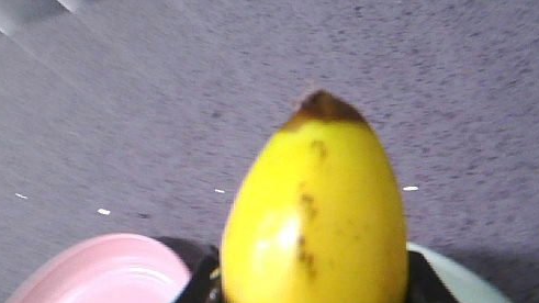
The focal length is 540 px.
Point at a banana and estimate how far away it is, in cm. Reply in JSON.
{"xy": [313, 258], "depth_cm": 8.1}
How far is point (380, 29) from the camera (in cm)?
39.4
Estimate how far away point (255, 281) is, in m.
0.084
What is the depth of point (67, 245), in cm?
43.8
